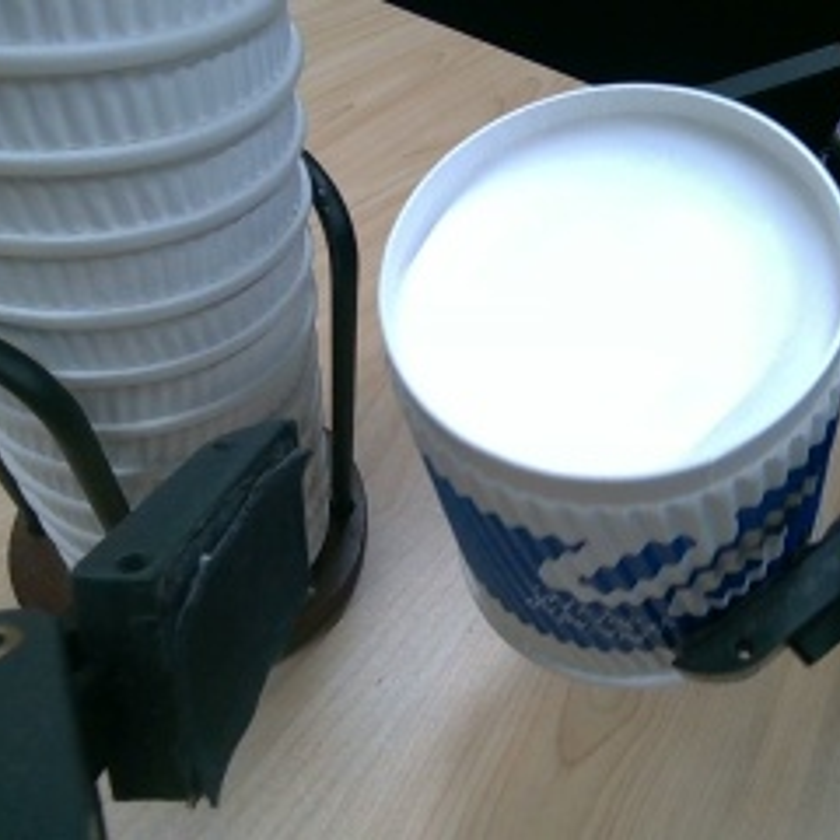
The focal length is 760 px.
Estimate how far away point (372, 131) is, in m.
0.432
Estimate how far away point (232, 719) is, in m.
0.077
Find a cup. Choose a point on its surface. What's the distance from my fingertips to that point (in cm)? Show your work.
Where the fingertips would meet: at (566, 471), depth ~ 11.4 cm
Cup: at (617, 295), depth ~ 10.3 cm
Forward = object depth - fingertip depth = 10.3 - 11.4 = -1.1 cm
Right of the fingertips ~ 0.6 cm
Down from the fingertips ~ -2.4 cm
Distance = sqrt(forward**2 + right**2 + down**2) = sqrt((-1.1)**2 + 0.6**2 + (-2.4)**2) = 2.7 cm
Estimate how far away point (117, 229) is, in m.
0.120
